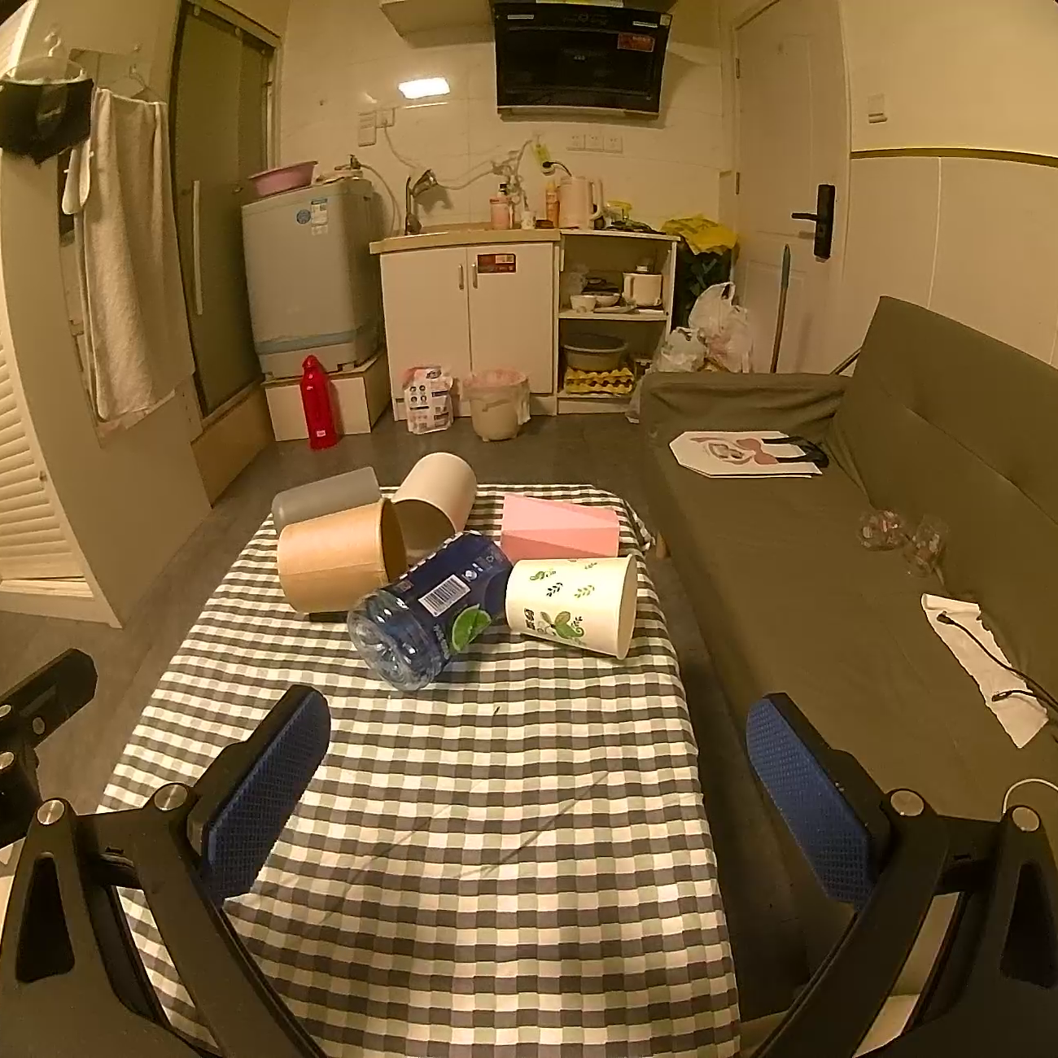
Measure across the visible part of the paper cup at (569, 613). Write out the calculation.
Physical span ≈ 5.8 cm
Edges: (568, 646), (573, 559)
Span in pixels = √((573 − 568)² + (646 − 559)²) = 87 px
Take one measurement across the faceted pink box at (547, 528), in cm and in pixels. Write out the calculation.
Physical span ≈ 9.4 cm
Edges: (501, 528), (618, 528)
Span in pixels = 618 − 501 = 117 px
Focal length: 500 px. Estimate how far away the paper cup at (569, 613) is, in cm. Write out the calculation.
Depth = focal length × physical span ÷ span in pixels = 500 × 5.8 ÷ 87 = 33.3 cm
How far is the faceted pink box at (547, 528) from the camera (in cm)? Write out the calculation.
Depth = focal length × physical span ÷ span in pixels = 500 × 9.4 ÷ 117 = 40.2 cm
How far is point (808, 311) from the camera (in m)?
1.37
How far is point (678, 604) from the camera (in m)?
1.12
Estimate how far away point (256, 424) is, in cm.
184.3
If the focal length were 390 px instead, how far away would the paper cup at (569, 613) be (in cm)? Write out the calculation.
Depth = focal length × physical span ÷ span in pixels = 390 × 5.8 ÷ 87 = 26.0 cm
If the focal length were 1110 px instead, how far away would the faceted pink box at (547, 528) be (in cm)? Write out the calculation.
Depth = focal length × physical span ÷ span in pixels = 1110 × 9.4 ÷ 117 = 89.2 cm
